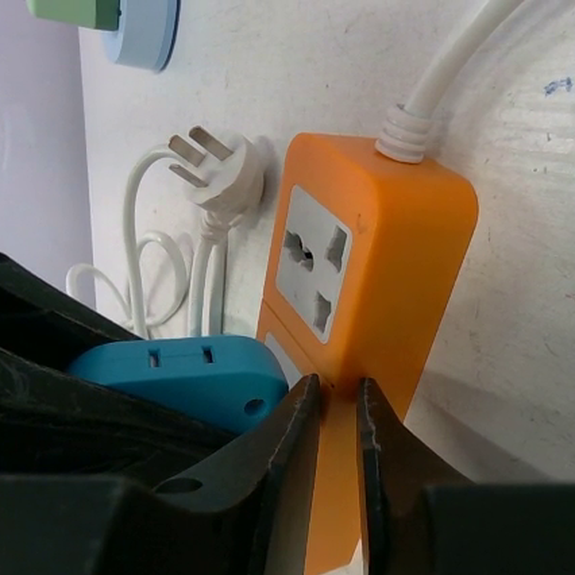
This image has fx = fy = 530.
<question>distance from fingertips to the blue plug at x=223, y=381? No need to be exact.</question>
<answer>3 centimeters away.</answer>
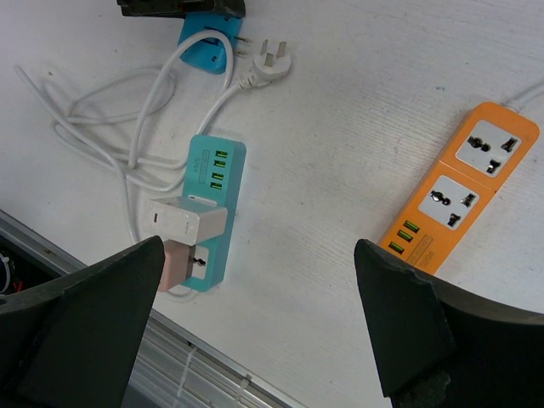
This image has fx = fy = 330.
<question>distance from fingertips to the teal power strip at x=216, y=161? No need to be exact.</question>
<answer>20 centimeters away.</answer>
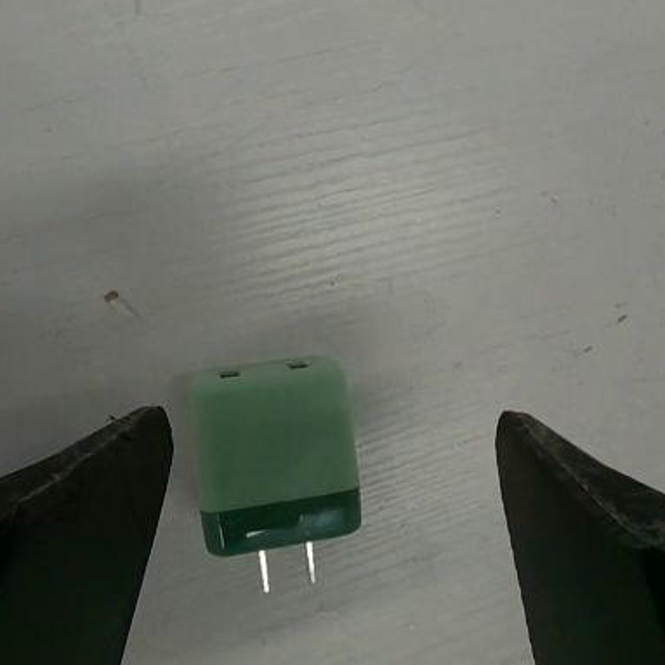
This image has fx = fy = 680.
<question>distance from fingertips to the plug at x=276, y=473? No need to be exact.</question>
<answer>3 centimeters away.</answer>
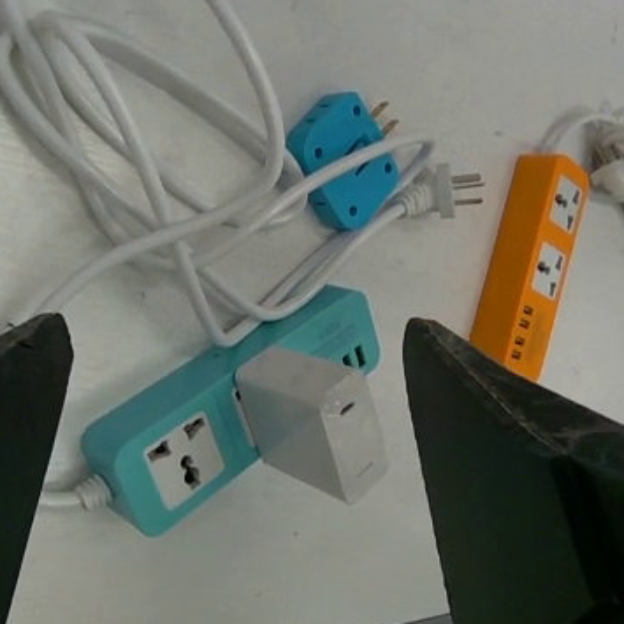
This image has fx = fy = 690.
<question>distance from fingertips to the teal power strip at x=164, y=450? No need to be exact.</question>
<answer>17 centimeters away.</answer>
